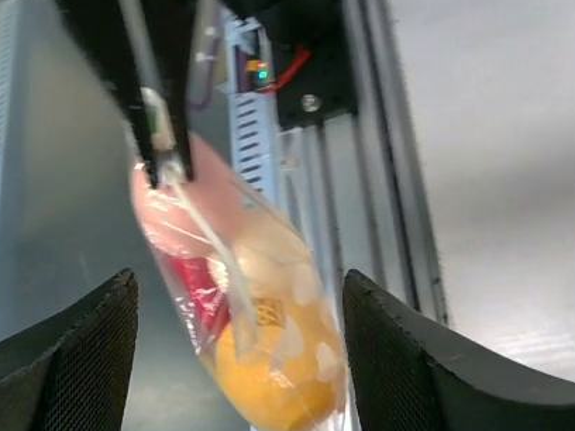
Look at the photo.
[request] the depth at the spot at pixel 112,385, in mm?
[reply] 109 mm.
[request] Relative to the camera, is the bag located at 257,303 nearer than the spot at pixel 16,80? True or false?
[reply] True.
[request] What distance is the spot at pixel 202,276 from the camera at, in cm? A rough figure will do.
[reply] 23 cm.
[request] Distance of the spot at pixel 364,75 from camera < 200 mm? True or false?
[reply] False.
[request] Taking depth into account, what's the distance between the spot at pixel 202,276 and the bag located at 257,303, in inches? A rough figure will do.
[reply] 1 in.
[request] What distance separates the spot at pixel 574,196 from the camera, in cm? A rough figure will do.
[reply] 36 cm.
